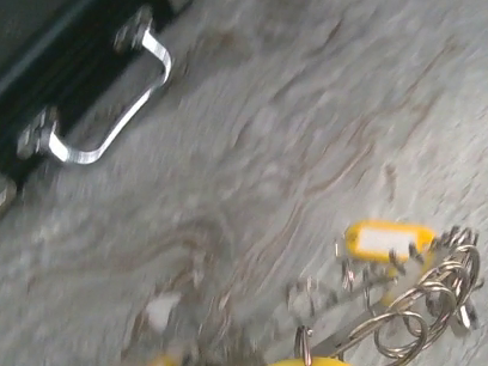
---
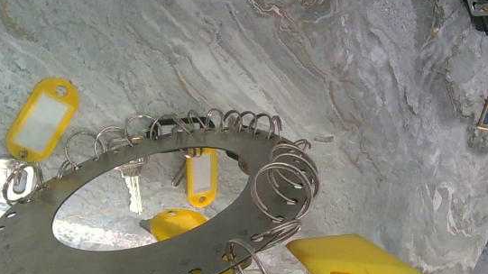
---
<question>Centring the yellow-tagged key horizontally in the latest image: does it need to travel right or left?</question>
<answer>right</answer>
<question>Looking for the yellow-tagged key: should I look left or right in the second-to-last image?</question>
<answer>right</answer>
